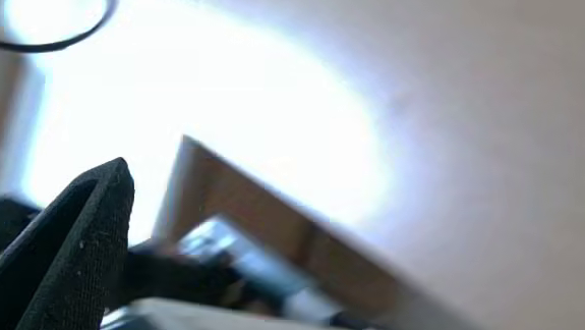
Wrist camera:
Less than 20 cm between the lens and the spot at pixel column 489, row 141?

No.

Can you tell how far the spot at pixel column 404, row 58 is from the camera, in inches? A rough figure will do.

~25 in.

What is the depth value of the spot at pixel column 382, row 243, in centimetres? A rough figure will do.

~62 cm.

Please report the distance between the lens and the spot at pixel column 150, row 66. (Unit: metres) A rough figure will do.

~1.15 m.

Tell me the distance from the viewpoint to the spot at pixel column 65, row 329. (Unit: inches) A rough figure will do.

~4 in.

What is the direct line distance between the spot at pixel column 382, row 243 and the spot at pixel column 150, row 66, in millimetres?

~668 mm.

